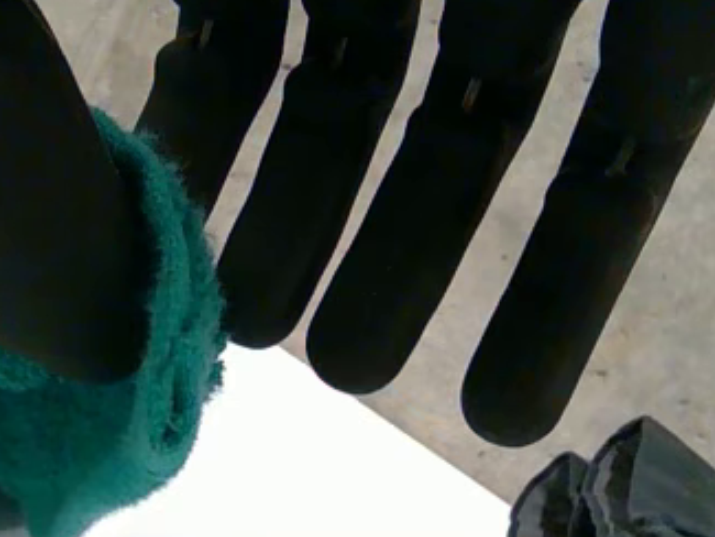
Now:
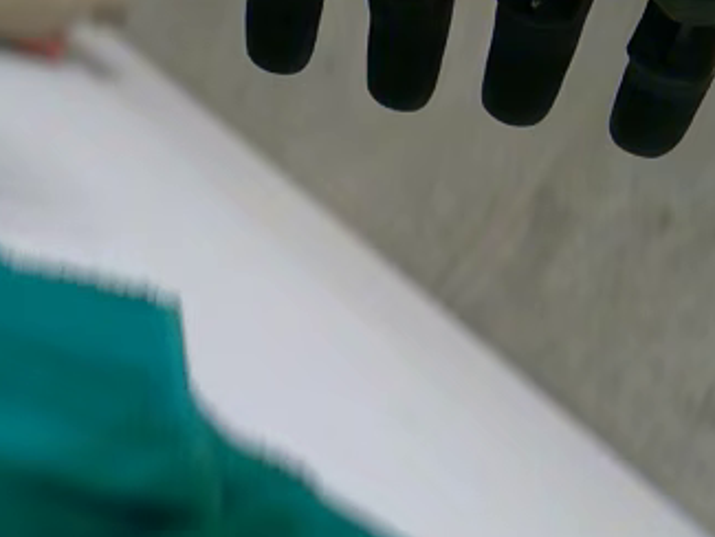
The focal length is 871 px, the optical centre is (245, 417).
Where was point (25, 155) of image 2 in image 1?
out of view
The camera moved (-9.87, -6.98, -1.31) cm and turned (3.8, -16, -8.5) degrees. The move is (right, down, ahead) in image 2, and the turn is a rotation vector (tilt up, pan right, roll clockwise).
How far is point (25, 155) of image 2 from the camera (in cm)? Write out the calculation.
Same point in image 1: out of view, so can't triangulate
Estimated depth ≈ 49.0 cm
